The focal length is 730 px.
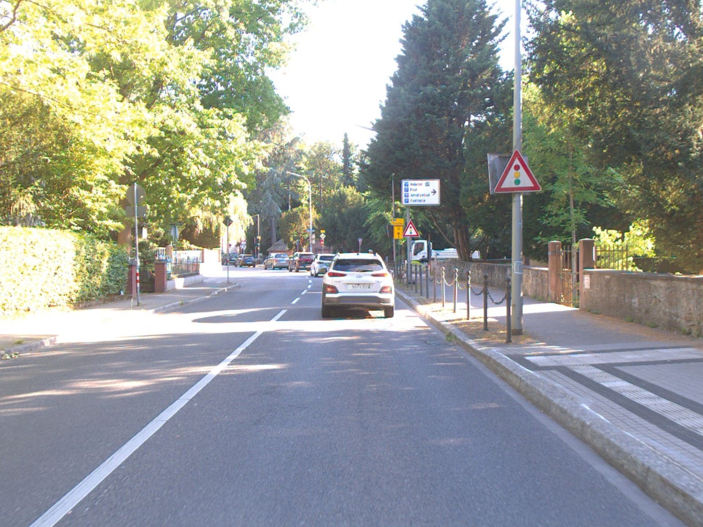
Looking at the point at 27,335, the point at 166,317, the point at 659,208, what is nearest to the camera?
the point at 27,335

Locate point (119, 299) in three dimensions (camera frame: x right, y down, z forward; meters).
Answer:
(-7.60, 1.12, 24.15)

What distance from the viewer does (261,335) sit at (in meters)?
13.7

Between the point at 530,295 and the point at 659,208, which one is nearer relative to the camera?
the point at 659,208

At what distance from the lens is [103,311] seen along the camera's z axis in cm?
1955

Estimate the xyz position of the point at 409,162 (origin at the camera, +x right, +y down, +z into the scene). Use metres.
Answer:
(3.19, -5.31, 40.38)

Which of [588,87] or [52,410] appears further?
[588,87]

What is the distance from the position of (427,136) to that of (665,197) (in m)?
26.5

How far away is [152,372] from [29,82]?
60.7 feet

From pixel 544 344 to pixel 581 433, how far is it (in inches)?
199

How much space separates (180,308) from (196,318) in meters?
4.63

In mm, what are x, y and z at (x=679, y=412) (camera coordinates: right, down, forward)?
(2827, 1224, 6273)

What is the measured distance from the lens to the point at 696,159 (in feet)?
42.3

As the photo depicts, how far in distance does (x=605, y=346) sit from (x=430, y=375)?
2.91 m

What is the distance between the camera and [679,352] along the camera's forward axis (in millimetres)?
9439

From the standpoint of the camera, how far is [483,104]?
141 feet

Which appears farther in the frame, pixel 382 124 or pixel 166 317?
pixel 382 124

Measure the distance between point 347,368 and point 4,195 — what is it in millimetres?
16095

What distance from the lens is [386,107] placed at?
41.4m

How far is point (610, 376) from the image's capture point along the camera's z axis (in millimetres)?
8100

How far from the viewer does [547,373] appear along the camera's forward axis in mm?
8425

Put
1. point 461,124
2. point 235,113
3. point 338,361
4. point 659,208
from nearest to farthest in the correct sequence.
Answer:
point 338,361 → point 659,208 → point 235,113 → point 461,124

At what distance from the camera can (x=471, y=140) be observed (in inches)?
1427
